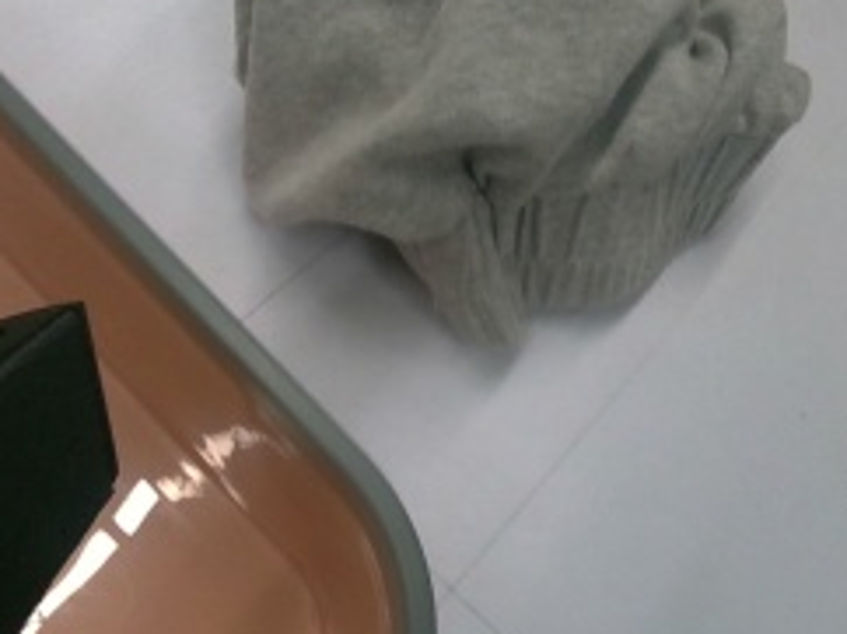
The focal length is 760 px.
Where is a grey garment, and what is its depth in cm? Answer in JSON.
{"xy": [530, 127], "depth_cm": 16.2}
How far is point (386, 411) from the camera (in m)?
0.214
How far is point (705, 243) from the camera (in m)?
0.253
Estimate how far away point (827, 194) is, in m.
0.271
